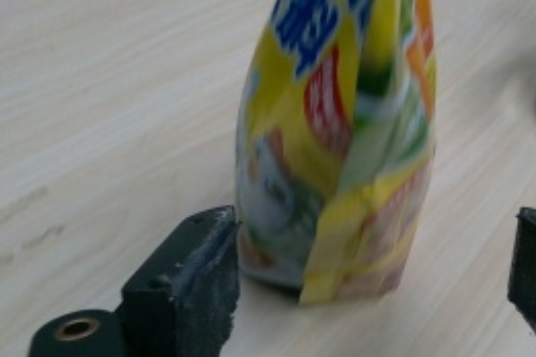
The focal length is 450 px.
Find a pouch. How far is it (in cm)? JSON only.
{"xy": [343, 148], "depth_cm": 12.6}
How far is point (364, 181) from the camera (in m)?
0.133
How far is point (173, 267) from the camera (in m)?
0.074
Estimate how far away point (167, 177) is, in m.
0.235
